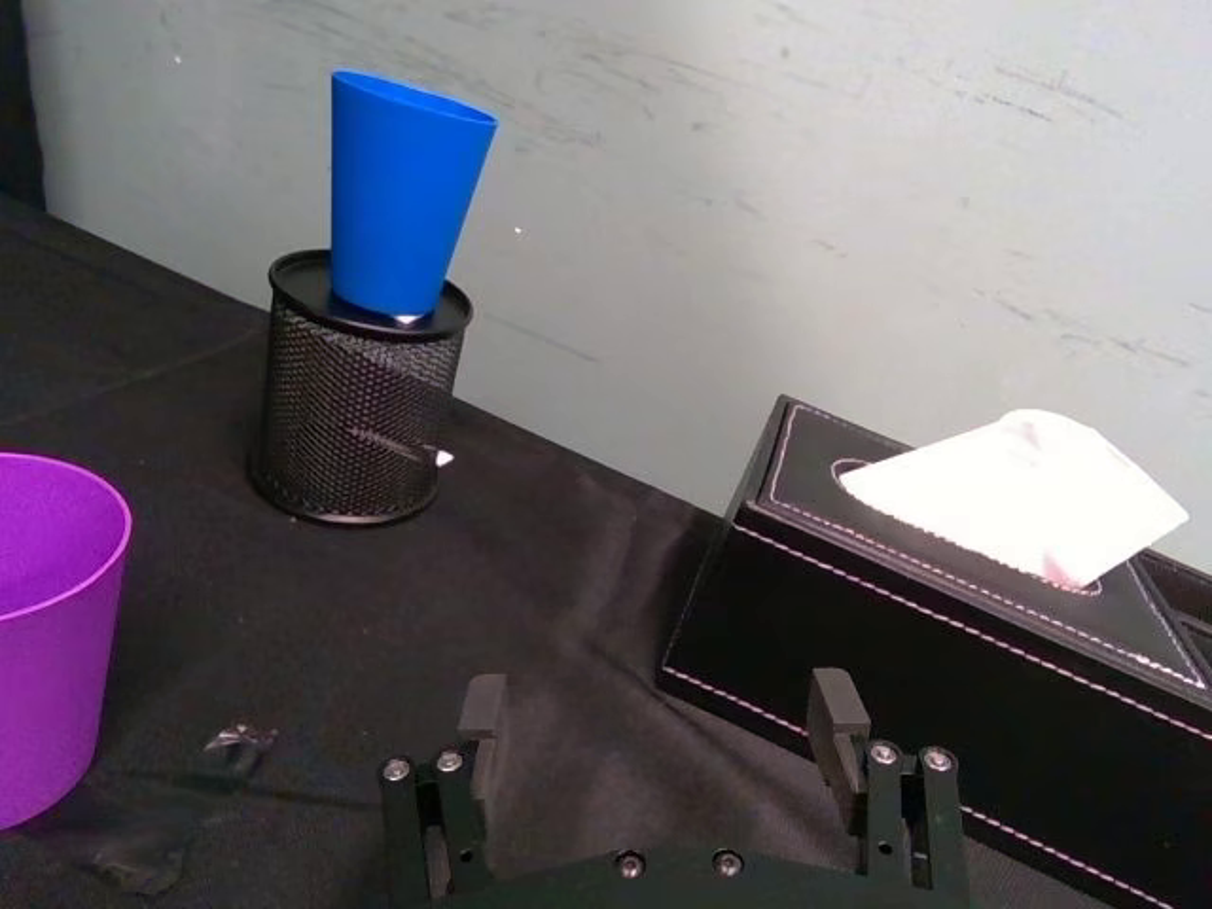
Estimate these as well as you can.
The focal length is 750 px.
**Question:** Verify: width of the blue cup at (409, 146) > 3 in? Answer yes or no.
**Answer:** No

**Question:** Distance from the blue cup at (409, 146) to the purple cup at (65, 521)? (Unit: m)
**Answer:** Approx. 0.164 m

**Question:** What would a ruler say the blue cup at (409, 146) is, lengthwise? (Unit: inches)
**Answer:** Approx. 3.8 in

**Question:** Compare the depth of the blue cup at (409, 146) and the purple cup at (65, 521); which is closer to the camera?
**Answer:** The purple cup

